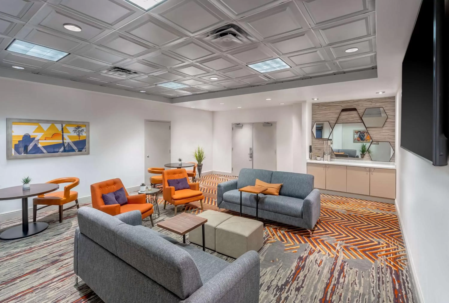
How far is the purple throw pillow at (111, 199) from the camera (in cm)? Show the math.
Opposite edges: (102, 194), (118, 204)
Actual size ≈ 31.8 cm
Apparent size = √((118 − 102)² + (204 − 194)²) = 19 px
Focal length ≈ 220 px
Depth = focal length × actual size / apparent size = 220 × 31.8 / 19 = 368.2 cm
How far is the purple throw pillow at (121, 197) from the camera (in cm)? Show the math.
Opposite edges: (118, 189), (123, 204)
Actual size ≈ 29.2 cm
Apparent size = √((123 − 118)² + (204 − 189)²) = 16 px
Depth = focal length × actual size / apparent size = 220 × 29.2 / 16 = 401.5 cm
